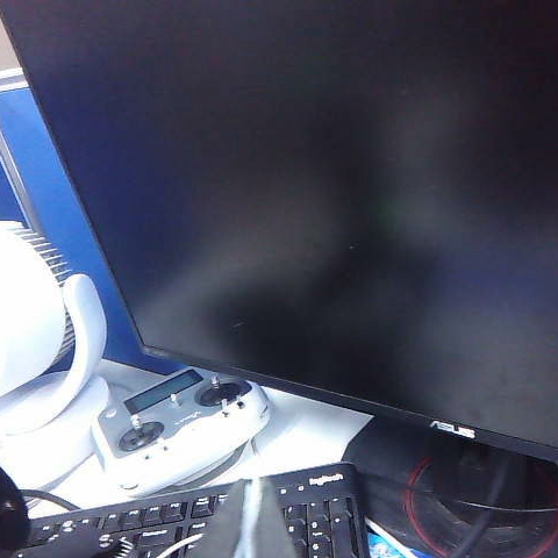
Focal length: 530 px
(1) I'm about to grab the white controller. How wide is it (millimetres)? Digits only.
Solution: 176
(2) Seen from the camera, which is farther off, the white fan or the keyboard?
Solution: white fan
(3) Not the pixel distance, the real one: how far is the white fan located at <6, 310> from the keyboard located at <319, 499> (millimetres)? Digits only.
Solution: 368
